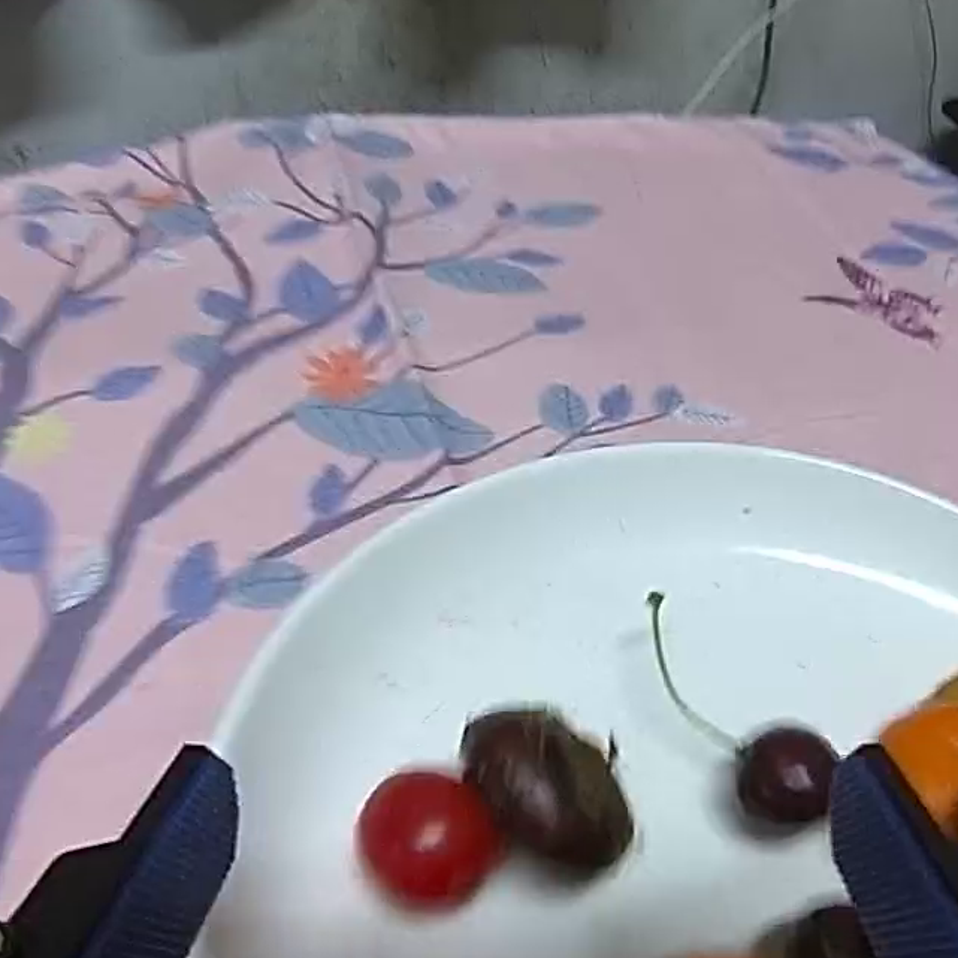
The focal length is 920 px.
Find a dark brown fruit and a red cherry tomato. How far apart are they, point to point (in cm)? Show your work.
Dark brown fruit: pixel (544, 788), depth ≈ 17.2 cm
Red cherry tomato: pixel (426, 837), depth ≈ 17.1 cm
Offset in the image plane ≈ 2.5 cm
Depth offset = 17.2 - 17.1 = 0.1 cm
Straight-line distance = √(offset in the image plane² + depth offset²) = √(2.5² + 0.1²) = 2.5 cm
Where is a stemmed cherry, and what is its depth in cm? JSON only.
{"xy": [782, 771], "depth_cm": 19.3}
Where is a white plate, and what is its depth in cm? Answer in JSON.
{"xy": [483, 570], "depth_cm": 24.0}
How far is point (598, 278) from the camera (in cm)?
39.9
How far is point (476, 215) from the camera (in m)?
0.432
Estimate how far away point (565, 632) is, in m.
0.240
